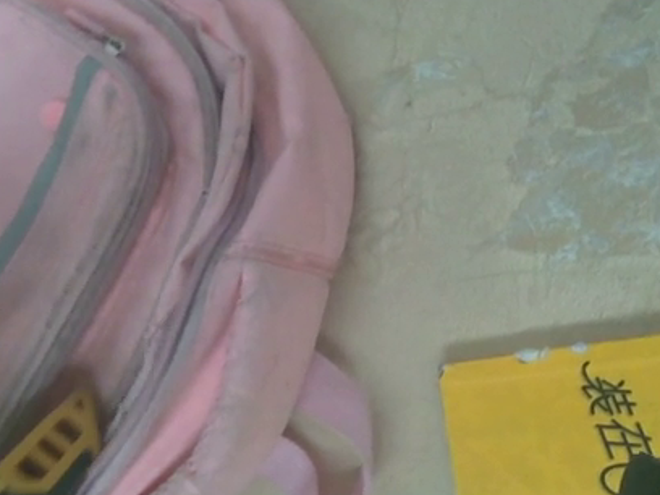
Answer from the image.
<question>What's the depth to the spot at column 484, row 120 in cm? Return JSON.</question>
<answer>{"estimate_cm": 26.3}</answer>
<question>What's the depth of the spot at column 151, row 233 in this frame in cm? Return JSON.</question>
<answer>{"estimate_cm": 26.2}</answer>
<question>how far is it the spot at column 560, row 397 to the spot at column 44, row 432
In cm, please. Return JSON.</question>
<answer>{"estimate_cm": 19.2}</answer>
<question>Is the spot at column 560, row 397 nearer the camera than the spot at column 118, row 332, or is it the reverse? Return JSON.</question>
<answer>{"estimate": "spot at column 560, row 397"}</answer>
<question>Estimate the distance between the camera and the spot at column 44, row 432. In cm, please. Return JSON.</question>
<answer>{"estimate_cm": 23.6}</answer>
